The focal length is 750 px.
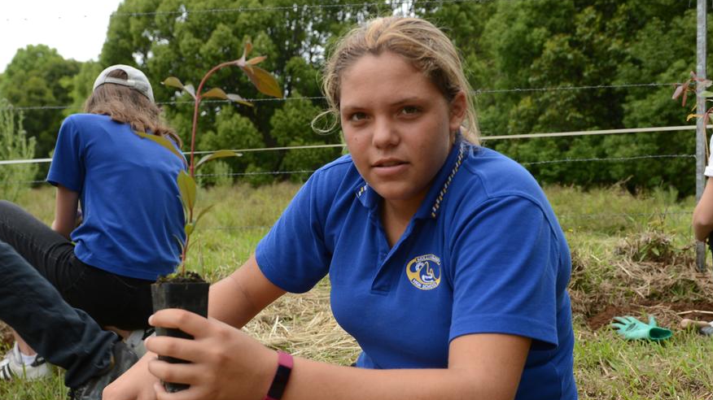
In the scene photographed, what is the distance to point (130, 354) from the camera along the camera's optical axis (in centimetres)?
227

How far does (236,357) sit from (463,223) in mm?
483

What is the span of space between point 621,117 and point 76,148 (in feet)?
30.6

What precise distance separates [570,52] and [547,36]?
508 millimetres

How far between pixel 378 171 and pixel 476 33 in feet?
45.5

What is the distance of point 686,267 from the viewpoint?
391 centimetres

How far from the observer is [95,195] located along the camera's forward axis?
101 inches

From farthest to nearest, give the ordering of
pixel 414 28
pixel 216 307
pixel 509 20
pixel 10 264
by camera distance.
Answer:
1. pixel 509 20
2. pixel 10 264
3. pixel 216 307
4. pixel 414 28

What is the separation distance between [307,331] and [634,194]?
25.4 feet

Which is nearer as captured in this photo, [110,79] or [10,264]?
[10,264]

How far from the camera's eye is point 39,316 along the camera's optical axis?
83.1 inches

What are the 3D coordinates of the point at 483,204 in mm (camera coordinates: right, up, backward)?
(226, -8, -1335)

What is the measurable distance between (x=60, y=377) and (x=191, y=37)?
10933 mm

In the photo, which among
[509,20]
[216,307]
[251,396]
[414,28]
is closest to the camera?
[251,396]

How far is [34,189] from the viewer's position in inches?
558

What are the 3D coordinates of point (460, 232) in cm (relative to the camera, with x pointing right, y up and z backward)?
(19, -6, -137)

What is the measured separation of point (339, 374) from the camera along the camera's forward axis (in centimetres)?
121

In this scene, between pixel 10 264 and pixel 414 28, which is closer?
pixel 414 28

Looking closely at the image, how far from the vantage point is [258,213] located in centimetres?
712

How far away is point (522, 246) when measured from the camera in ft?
4.20

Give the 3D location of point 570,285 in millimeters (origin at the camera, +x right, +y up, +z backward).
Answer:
(1029, -414, -3617)

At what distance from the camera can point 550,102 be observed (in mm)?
11016
